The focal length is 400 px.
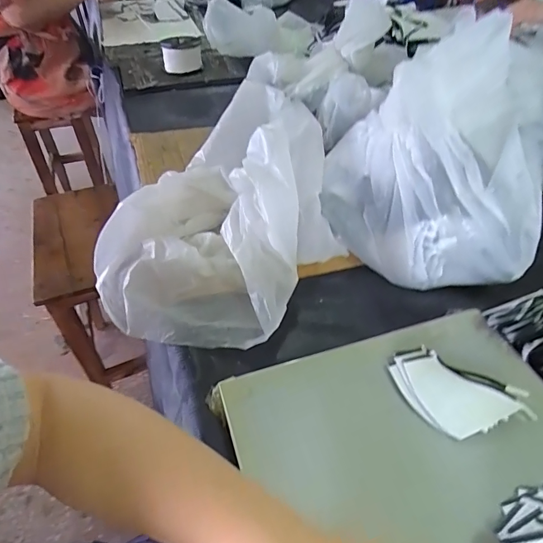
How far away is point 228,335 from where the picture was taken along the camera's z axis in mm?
424

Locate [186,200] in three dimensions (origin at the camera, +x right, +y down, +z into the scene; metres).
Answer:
(-0.113, -0.094, 0.533)

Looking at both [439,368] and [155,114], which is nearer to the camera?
[439,368]

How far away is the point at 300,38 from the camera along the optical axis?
1.107 m

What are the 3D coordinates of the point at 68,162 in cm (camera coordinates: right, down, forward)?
(-83.5, -45.0, 163.9)

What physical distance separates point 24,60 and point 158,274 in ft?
3.471

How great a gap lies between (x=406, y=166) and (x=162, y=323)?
31.0 cm

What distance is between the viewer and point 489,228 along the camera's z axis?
0.418 meters

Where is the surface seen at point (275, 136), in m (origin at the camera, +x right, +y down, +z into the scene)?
(0.004, -0.164, 0.486)

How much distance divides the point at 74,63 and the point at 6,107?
1123 mm

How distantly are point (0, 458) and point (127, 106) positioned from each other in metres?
0.792

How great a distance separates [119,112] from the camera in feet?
2.953

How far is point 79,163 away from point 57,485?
1623 mm

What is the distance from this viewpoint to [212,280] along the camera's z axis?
0.447m

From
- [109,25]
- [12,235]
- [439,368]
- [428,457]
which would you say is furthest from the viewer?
[12,235]

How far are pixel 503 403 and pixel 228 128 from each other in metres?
0.493

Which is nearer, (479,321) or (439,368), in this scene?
(439,368)

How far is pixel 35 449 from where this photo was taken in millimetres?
248

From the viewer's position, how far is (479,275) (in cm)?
44.6

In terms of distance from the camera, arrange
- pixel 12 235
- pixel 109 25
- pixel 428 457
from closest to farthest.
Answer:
pixel 428 457 < pixel 109 25 < pixel 12 235

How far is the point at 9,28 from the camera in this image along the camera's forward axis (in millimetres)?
1018

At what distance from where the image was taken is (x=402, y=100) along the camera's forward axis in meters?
0.395

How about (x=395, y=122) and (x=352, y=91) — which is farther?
(x=352, y=91)
